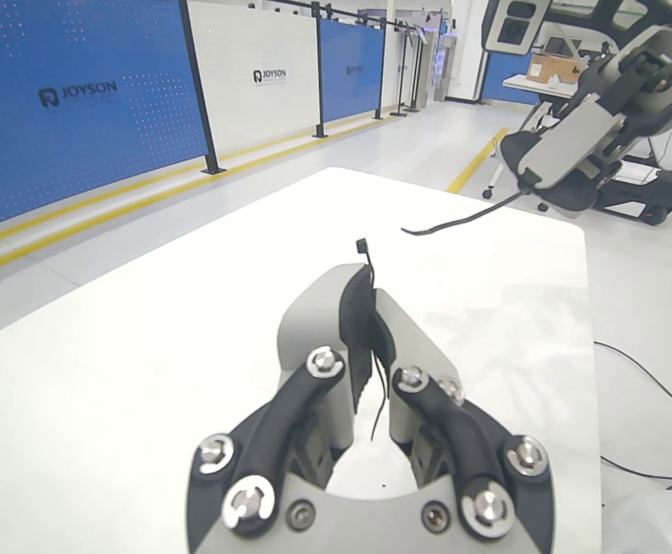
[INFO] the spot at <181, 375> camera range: 0.323 meters
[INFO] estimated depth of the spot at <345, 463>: 0.251 meters
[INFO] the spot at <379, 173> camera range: 2.645 meters
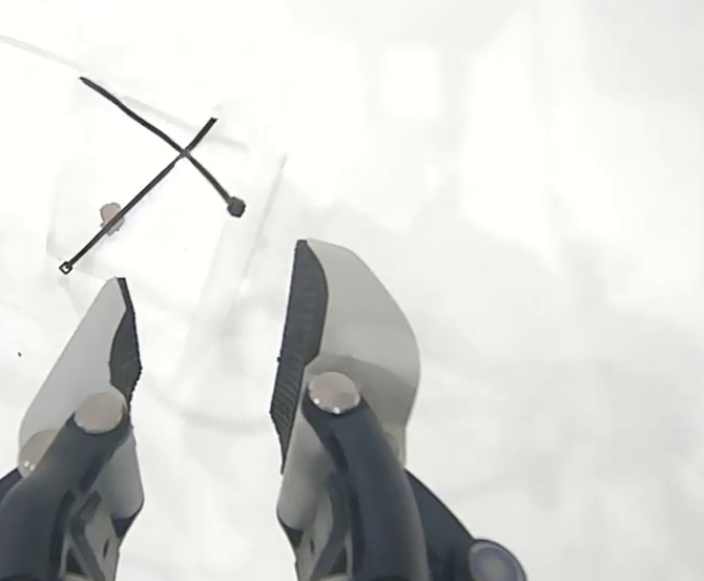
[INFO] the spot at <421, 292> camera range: 0.189 meters
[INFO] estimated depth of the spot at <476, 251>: 0.181 meters
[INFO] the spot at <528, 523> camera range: 0.214 meters
